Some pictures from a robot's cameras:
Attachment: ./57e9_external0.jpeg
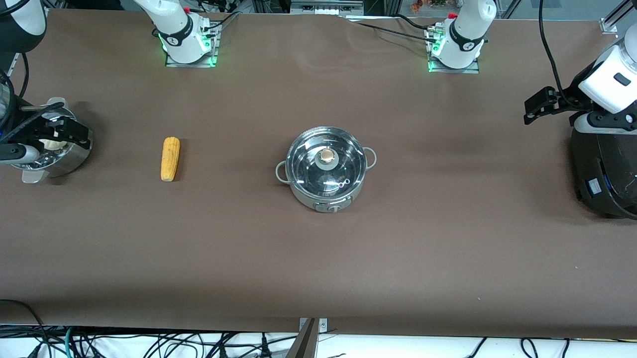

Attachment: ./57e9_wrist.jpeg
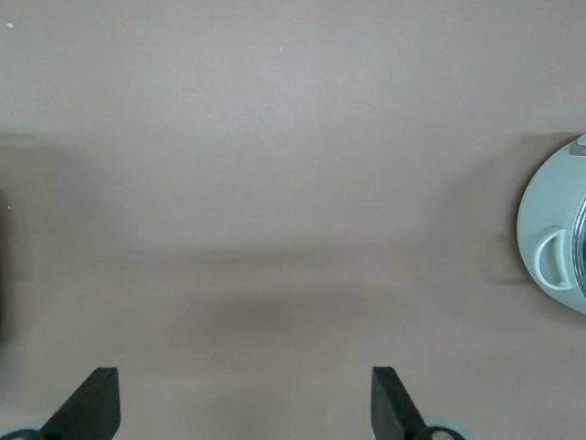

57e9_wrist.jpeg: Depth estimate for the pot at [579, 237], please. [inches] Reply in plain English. Depth: 19.1 inches.
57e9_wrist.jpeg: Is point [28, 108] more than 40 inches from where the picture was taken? No
